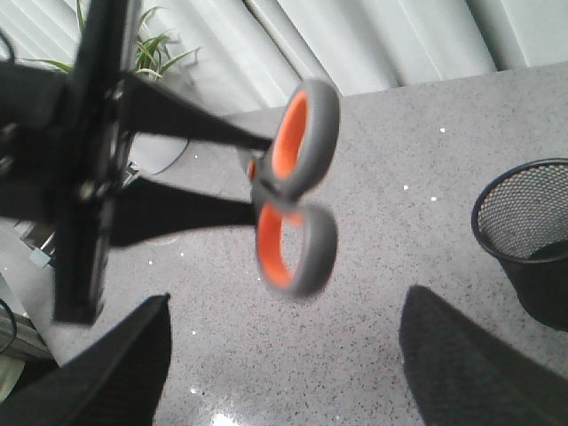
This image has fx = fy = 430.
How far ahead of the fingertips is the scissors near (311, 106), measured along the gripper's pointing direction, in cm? 6.6
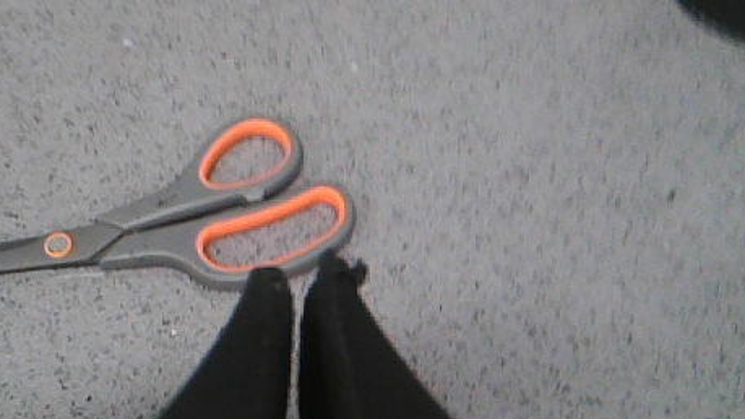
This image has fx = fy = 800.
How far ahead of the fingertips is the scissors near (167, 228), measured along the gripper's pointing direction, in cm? 19.3
